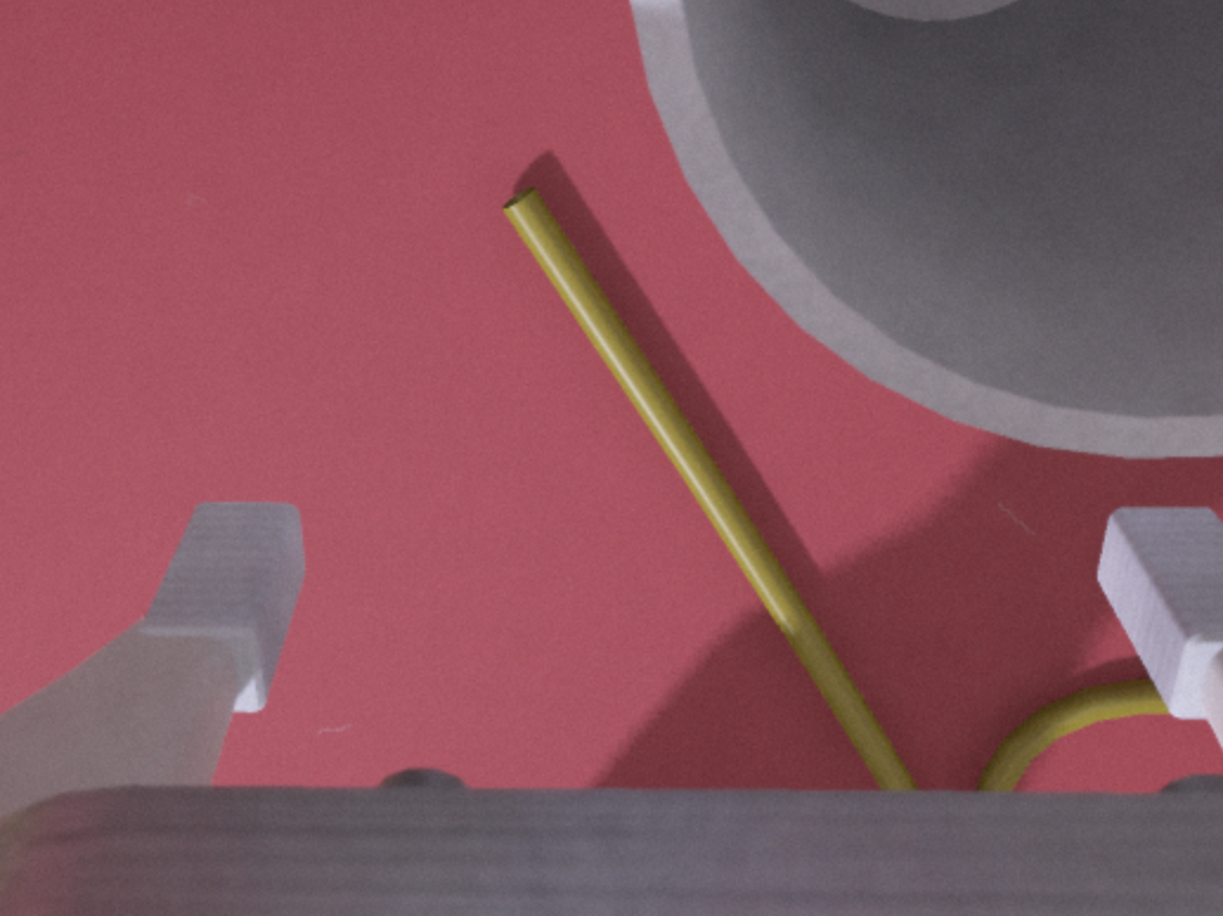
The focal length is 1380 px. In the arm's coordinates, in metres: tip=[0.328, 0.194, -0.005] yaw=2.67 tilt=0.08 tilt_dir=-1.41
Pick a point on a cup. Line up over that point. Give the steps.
Cup: at (1127, 86)
Going straight down, the gripper lands at: (685, 255)
Offset right in the image: about 0.041 m
Offset up in the image: about 0.031 m
Image right, in the arm's axes = (cos(yaw), sin(yaw)) = (cos(2.67), sin(2.67)) = (-0.891, 0.454)
Image up, in the arm's axes = (-sin(yaw), cos(yaw)) = (-0.454, -0.891)
Move = offset right * image right + offset up * image up = 0.041 * (-0.891, 0.454) + 0.031 * (-0.454, -0.891) = (-0.051, -0.009) m
Goal = tip + move = (0.328, 0.194) + (-0.051, -0.009) = (0.277, 0.185) m
Length of the move = sqrt((-0.051)^2 + (-0.009)^2) = 0.052 m
Lined up before the move (within 0.02 m)? 0.052 >= 0.02, so no
